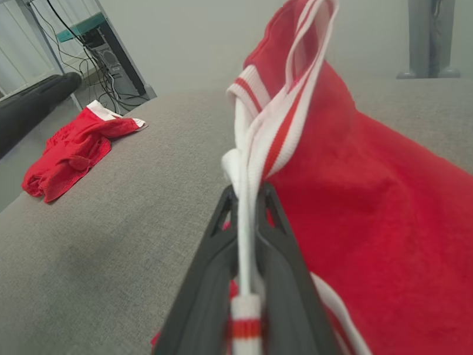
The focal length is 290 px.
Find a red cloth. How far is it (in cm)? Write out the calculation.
Pixel: (77, 147)
Edge pixels: (27, 191), (108, 120)
Apparent size = √((108 - 27)² + (191 - 120)²) = 108 px
Physical size ≈ 15.1 cm
Distance = focal length · physical size / apparent size = 290 · 15.1 / 108 = 40.5 cm
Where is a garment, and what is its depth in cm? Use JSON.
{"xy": [460, 274], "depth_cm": 14.8}
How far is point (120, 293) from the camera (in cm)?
23.3
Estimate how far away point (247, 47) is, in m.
0.79
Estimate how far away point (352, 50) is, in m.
0.64
